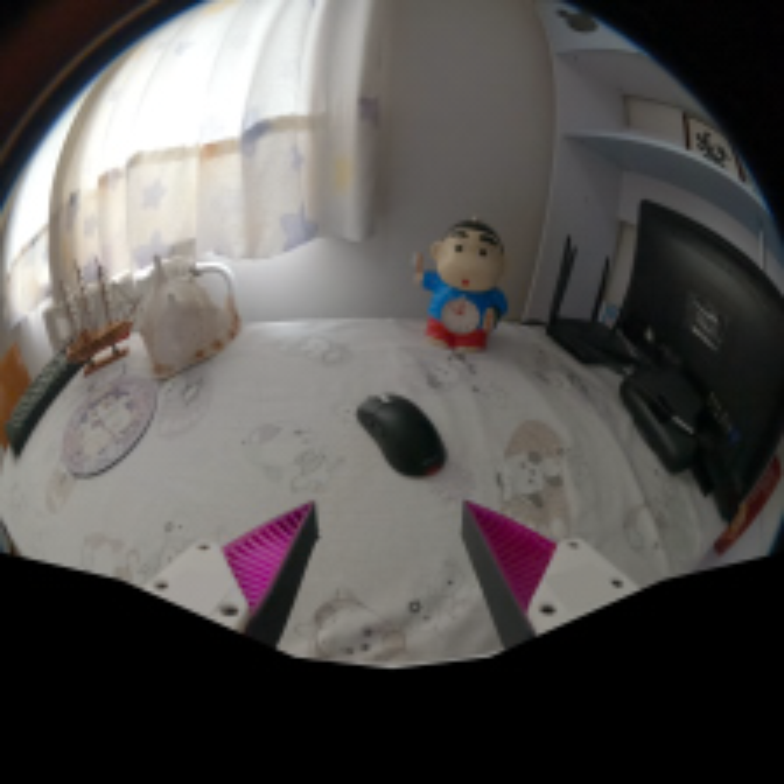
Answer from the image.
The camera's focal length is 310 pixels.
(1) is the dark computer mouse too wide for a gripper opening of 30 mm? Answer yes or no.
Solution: Yes
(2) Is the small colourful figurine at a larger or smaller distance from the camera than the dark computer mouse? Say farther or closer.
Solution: Farther
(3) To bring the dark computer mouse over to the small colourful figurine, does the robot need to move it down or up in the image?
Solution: Up
